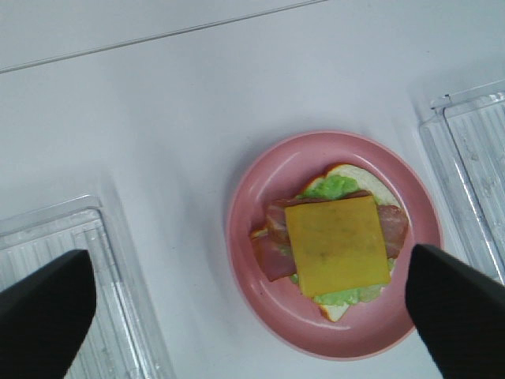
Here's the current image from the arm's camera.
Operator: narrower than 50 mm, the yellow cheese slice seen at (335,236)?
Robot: nope
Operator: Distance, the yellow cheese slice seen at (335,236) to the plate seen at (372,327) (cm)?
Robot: Best guess: 9.6 cm.
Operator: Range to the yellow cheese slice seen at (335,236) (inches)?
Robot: I'd say 13.9 in.
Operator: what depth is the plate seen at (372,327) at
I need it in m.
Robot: 0.368 m or so.
